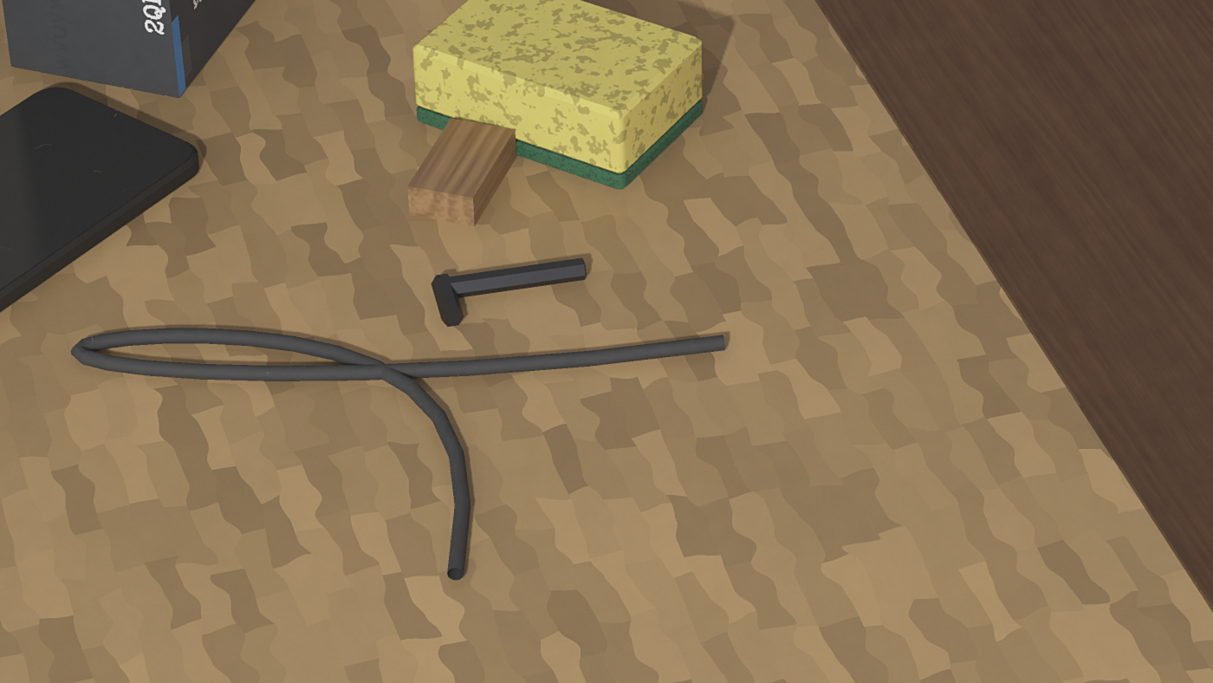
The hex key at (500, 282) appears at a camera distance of 1.32 m.
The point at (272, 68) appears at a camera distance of 1.44 m.
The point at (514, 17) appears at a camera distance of 1.40 m.
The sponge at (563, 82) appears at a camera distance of 1.37 m.
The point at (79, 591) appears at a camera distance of 1.21 m.
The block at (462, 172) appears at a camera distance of 1.36 m.
